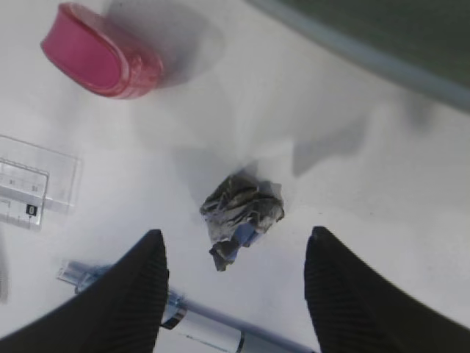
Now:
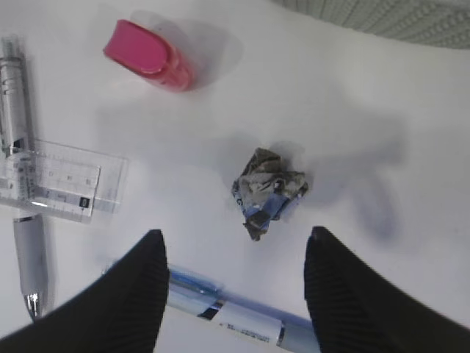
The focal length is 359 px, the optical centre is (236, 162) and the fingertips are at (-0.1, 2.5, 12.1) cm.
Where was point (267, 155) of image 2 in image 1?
[242, 184]
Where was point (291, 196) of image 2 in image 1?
[263, 231]
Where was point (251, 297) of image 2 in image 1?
[213, 307]
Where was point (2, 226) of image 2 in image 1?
out of view
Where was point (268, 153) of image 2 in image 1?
[243, 182]
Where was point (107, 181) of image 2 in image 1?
[58, 181]
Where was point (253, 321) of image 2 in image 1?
[213, 333]
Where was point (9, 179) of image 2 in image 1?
out of view
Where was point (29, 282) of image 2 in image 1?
out of view
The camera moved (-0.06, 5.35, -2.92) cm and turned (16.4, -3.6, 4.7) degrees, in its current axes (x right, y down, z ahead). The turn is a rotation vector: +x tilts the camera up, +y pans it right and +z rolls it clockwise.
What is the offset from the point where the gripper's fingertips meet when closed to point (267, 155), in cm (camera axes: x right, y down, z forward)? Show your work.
Same point in image 1: (242, 184)
Lens distortion: small
Without the rotation = (242, 184) rotated by (-16.4, 3.6, -4.7) degrees = (272, 291)
Shift in y = 291 − 155 = 136 px
Pixels from centre = 291 − 162 = 129 px
Depth = (focal length × move down − pixels from centre × move ahead) ÷ shift = (359 × 5.35 − 129 × (-2.92)) ÷ 136 = (1920.65 − (-376.68)) ÷ 136 = 2297.33 ÷ 136 = 16.9 cm
Right of the camera = (x − centre x) × depth ÷ focal length = (267 − 236) × 16.9 ÷ 359 = 1.5 cm
Down from the camera = (y − centre y) × depth ÷ focal length = (155 − 162) × 16.9 ÷ 359 = -0.3 cm
Offset = (right, down, depth) − fingertips = (1.5, -0.3, 16.9) − (-0.1, 2.5, 12.1) = (1.6, -2.8, 4.8) cm
If I closed now, would that point be between the fingertips? no
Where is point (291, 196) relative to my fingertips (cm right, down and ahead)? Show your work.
Same point in image 1: (263, 231)
Lens distortion: small
Without the rotation = (263, 231) rotated by (-16.4, 3.6, -4.7) degrees = (301, 344)
Shift in y = 344 − 196 = 148 px
Pixels from centre = 344 − 162 = 182 px
Depth = (focal length × move down − pixels from centre × move ahead) ÷ shift = (359 × 5.35 − 182 × (-2.92)) ÷ 148 = (1920.65 − (-531.44)) ÷ 148 = 2452.09 ÷ 148 = 16.6 cm
Right of the camera = (x − centre x) × depth ÷ focal length = (291 − 236) × 16.6 ÷ 359 = 2.5 cm
Down from the camera = (y − centre y) × depth ÷ focal length = (196 − 162) × 16.6 ÷ 359 = 1.6 cm
Offset = (right, down, depth) − fingertips = (2.5, 1.6, 16.6) − (-0.1, 2.5, 12.1) = (2.6, -0.9, 4.5) cm
If I closed now, would that point be between the fingertips? no
